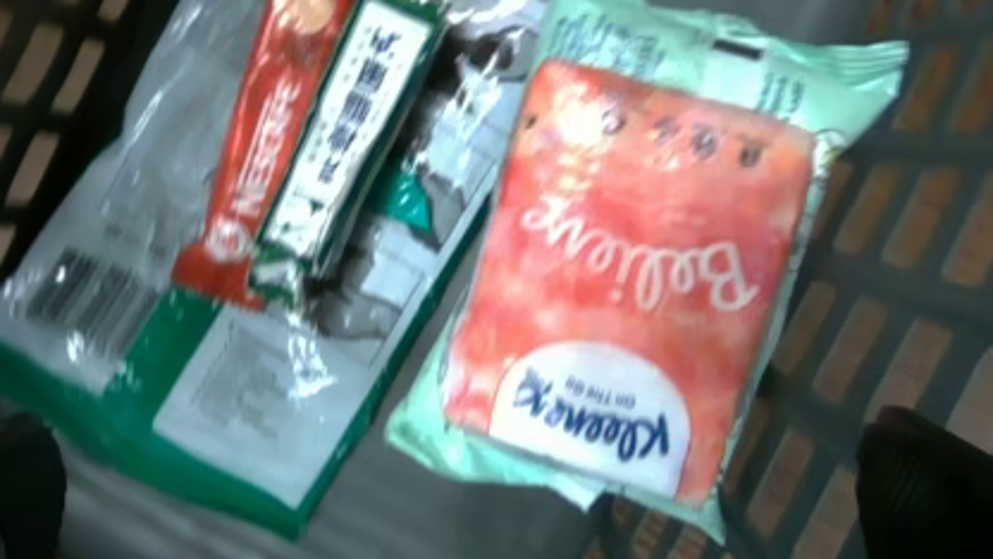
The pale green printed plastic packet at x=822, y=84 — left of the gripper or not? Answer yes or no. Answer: no
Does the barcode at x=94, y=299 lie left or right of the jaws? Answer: Pretty sure it's left.
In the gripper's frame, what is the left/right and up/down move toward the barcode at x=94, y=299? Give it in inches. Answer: The gripper should go 5.0 in to the left and 3.3 in down.
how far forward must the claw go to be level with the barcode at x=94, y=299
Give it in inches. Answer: 5.9 in or so.
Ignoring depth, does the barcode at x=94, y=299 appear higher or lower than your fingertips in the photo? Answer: In the photo, the barcode at x=94, y=299 appears higher than the fingertips.
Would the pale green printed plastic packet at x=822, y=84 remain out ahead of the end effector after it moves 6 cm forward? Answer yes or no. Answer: yes
